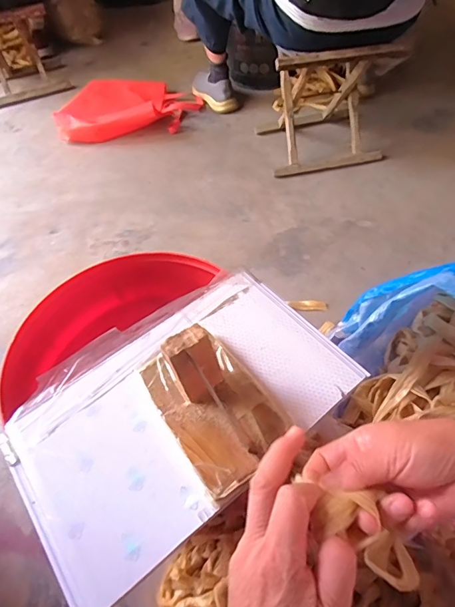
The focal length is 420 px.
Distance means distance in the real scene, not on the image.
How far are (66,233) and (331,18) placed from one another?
803mm

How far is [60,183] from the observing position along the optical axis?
1.25 meters

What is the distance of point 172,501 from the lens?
0.35 m

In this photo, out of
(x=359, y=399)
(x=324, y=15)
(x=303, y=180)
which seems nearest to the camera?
(x=359, y=399)

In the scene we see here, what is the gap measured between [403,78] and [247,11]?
0.71 meters

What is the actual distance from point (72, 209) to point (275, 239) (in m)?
0.59

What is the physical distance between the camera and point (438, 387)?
68.3 centimetres

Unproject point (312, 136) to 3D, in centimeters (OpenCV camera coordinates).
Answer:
(26.0, -51.3, 129.0)

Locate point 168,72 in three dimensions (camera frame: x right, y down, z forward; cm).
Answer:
(-23.7, -92.8, 169.1)

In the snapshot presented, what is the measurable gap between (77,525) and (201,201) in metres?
0.93

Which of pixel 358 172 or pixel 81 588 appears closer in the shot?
pixel 81 588

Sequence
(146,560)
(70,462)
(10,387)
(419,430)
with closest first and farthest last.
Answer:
(419,430), (146,560), (70,462), (10,387)

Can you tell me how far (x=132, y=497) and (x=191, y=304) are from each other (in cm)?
20.6

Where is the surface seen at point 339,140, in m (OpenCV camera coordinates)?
(0.333, -0.483, 1.250)

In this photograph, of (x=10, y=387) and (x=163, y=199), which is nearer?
(x=10, y=387)

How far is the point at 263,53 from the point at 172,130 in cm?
38.6

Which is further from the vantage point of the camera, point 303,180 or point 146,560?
point 303,180

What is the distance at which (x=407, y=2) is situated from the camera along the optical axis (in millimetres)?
887

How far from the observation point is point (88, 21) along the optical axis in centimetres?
188.6

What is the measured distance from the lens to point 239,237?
1.07 m

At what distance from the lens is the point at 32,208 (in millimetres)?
1195

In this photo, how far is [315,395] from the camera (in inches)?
15.54

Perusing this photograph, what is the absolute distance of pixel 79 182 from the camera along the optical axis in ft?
4.08
